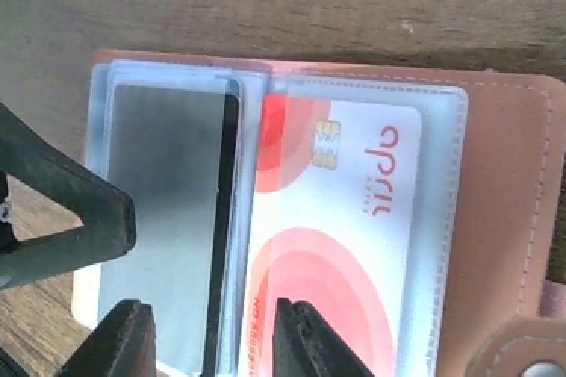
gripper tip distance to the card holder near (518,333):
2 in
